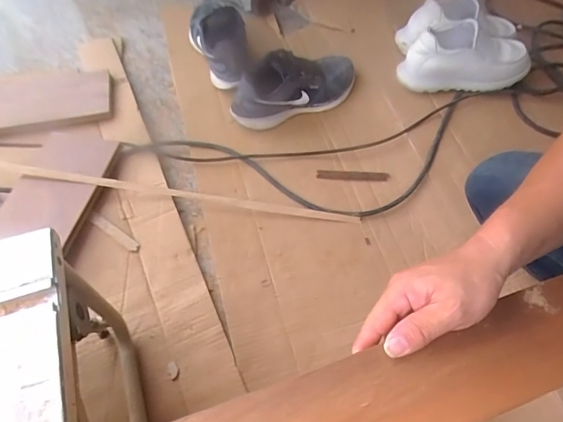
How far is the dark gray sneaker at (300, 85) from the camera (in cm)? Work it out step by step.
Edges: (230, 108), (354, 68)
Real size parallel to the image plane ≈ 26.6 cm
Size in the image = √((354 − 230)² + (108 − 68)²) = 130 px
Focal length ≈ 420 px
Distance = focal length × real size / size in the image = 420 × 26.6 / 130 = 85.9 cm
